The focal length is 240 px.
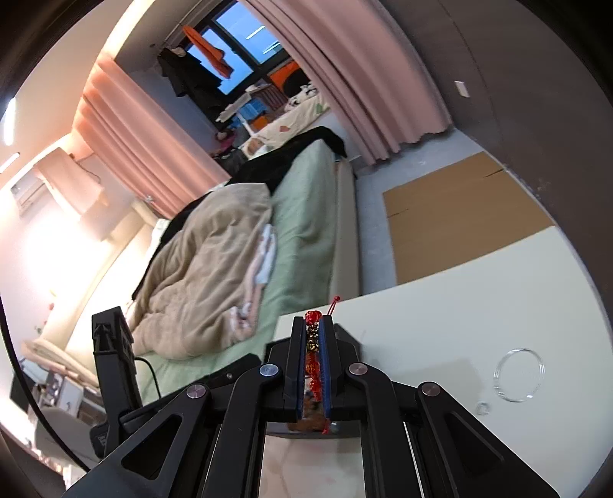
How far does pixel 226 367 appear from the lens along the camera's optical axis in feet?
0.587

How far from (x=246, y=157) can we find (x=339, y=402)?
1874mm

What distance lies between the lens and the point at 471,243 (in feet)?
2.332

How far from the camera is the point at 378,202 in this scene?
4.064 feet

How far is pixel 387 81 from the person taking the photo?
3.428 feet

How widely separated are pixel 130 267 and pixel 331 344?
92.49 inches

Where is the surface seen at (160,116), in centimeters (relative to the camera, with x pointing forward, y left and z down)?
(132.7, 119.6, -117.7)

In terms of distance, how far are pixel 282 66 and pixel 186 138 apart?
1156mm

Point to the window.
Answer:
(238,50)

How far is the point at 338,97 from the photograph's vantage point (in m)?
1.159

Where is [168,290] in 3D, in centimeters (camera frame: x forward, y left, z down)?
(73.0, 50.5, 9.7)

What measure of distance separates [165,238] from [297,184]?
1.882 ft

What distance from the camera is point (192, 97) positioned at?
1.515 meters

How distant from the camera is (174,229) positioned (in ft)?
2.673

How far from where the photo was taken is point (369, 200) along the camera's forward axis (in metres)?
1.297

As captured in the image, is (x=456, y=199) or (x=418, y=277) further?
(x=456, y=199)

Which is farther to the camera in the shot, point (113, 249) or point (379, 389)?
point (113, 249)

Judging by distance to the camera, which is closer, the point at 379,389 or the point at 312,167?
the point at 379,389
